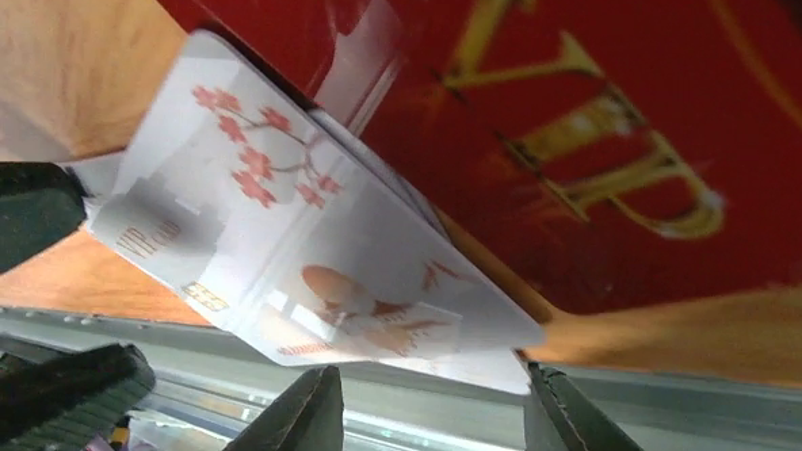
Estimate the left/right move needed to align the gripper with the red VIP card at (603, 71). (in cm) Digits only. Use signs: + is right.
1.2

